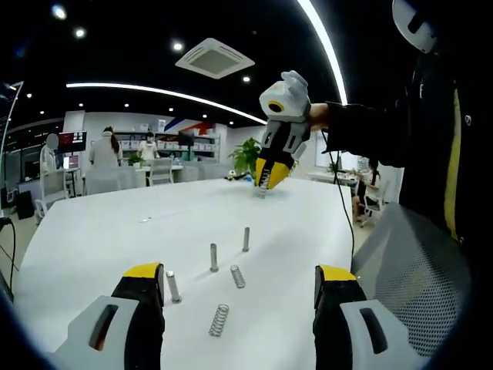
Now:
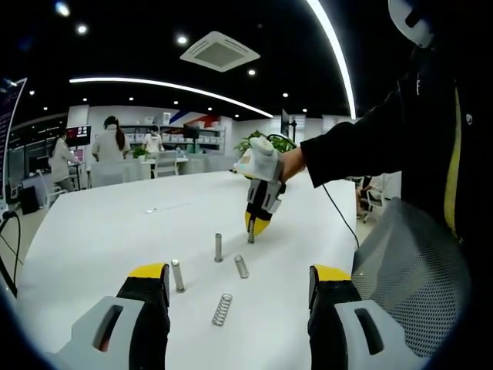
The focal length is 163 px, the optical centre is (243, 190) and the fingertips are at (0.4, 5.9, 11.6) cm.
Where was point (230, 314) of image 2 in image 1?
[227, 325]
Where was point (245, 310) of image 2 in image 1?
[243, 320]
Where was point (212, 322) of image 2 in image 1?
[209, 333]
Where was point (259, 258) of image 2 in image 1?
[256, 267]
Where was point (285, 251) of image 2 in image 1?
[282, 259]
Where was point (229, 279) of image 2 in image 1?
[225, 289]
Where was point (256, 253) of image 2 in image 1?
[252, 262]
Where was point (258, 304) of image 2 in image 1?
[255, 314]
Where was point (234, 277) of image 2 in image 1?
[231, 287]
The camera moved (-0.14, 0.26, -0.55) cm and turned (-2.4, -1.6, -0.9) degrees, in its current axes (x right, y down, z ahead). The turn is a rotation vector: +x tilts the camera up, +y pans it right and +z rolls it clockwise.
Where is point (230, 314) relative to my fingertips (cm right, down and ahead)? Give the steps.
Match in image 1: (227, 325)
Lens distortion: too large to triangulate
Depth by eye ≈ 17.4 cm
Right of the camera ≈ -1.8 cm
Down from the camera ≈ 16.8 cm
Offset = (right, down, depth) − fingertips = (-1.8, 16.8, 17.4) − (0.4, 5.9, 11.6) = (-2.2, 10.9, 5.8) cm
If I closed now, would that point be between the fingertips? no
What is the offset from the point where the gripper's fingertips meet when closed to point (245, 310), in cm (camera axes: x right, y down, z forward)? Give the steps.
Match in image 1: (243, 320)
Lens distortion: too large to triangulate
Depth by eye ≈ 18.3 cm
Right of the camera ≈ 0.3 cm
Down from the camera ≈ 16.7 cm
Offset = (right, down, depth) − fingertips = (0.3, 16.7, 18.3) − (0.4, 5.9, 11.6) = (-0.1, 10.8, 6.7) cm
If I closed now, would that point be between the fingertips? no
